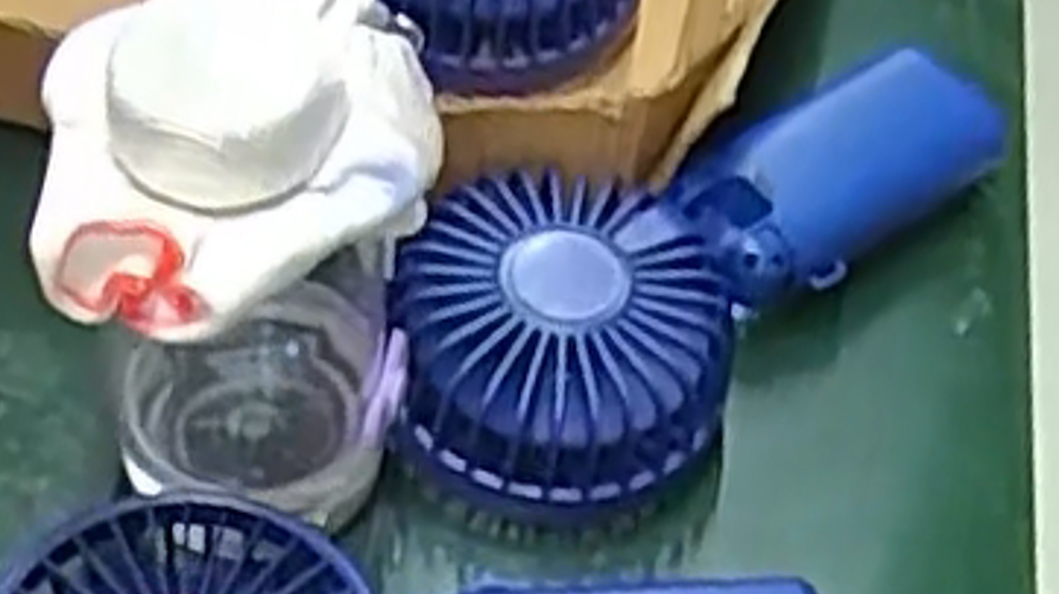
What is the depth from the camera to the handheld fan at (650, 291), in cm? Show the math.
Edges: (396, 318), (1006, 130)
Physical size across the line of sight ≈ 16.5 cm
Size in pixels = √((1006 − 396)² + (318 − 130)²) = 638 px
Focal length ≈ 1790 px
Distance from the camera = focal length × physical size ÷ size in pixels = 1790 × 16.5 ÷ 638 = 46.3 cm
